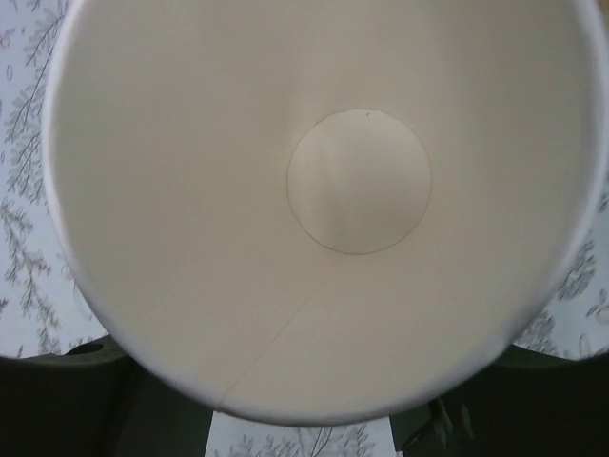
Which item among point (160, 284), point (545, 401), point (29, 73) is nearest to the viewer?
point (545, 401)

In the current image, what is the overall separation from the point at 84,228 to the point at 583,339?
172 millimetres

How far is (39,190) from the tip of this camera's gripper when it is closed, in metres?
0.165

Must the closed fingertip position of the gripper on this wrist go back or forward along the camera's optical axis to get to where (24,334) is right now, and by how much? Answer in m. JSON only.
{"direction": "forward", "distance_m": 0.070}

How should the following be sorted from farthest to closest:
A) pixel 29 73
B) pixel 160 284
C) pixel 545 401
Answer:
1. pixel 29 73
2. pixel 160 284
3. pixel 545 401

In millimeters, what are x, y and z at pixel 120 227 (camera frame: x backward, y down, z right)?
(-69, -1, -34)

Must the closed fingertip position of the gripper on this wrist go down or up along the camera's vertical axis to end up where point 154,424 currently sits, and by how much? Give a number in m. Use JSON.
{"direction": "down", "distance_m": 0.019}

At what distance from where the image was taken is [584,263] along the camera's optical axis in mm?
141

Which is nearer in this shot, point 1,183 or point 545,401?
point 545,401

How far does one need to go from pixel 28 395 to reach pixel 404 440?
0.293 feet

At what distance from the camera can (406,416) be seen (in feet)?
0.319

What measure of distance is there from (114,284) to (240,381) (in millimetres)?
28

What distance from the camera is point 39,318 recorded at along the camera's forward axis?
215 millimetres

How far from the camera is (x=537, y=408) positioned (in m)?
0.048

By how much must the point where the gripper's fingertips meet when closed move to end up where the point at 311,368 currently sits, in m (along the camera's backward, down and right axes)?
(0.088, 0.003, 0.002)

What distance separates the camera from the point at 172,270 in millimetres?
71

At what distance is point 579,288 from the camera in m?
0.142

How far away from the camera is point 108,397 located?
5.7 centimetres

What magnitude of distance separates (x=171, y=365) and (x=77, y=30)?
0.197 feet

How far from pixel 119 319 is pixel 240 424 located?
14.6cm

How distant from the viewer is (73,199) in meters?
0.066

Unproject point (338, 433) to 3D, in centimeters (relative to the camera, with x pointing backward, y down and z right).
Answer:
(-17.2, 9.3, 1.5)

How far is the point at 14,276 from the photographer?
8.57 inches

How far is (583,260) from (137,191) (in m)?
0.156

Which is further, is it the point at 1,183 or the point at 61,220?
the point at 1,183

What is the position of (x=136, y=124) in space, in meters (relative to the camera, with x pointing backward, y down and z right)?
(-0.074, -0.021, -0.033)

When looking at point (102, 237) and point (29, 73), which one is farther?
point (29, 73)
